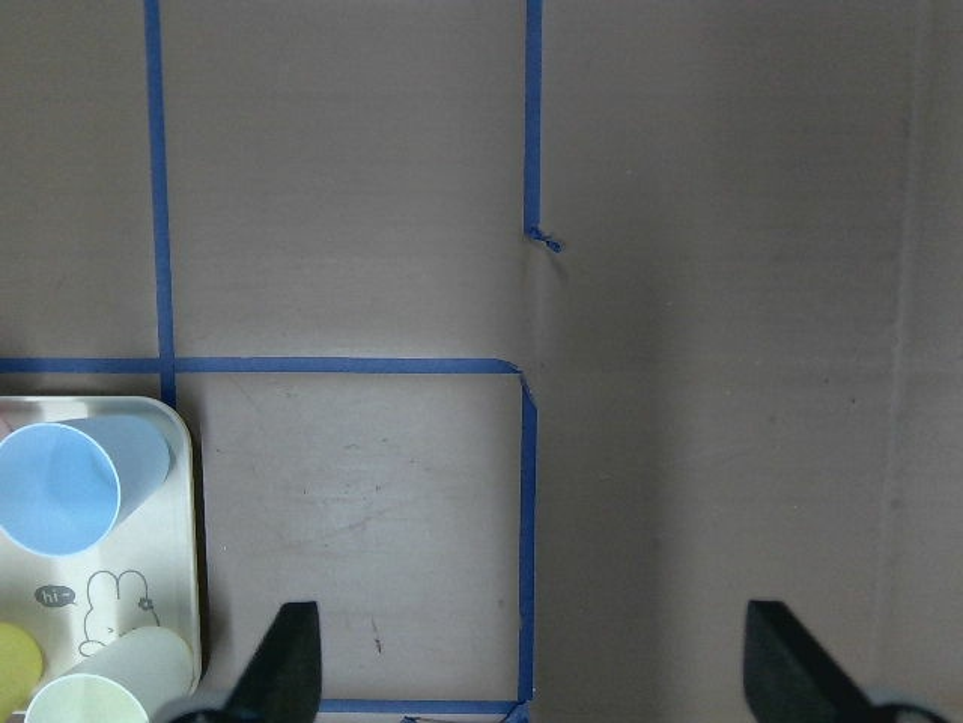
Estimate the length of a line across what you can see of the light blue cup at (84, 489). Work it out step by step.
True size ≈ 7.5 cm
Opposite edges: (77, 419), (91, 546)
Apparent size = sqrt((91 - 77)^2 + (546 - 419)^2) = 128 px
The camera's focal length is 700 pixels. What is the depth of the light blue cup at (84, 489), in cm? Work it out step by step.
Distance = focal length * true size / apparent size = 700 * 7.5 / 128 = 41.0 cm
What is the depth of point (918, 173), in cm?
43.8
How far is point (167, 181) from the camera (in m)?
0.443
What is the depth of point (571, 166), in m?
0.439
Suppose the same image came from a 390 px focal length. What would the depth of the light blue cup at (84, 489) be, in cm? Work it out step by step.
Distance = focal length * true size / apparent size = 390 * 7.5 / 128 = 22.9 cm
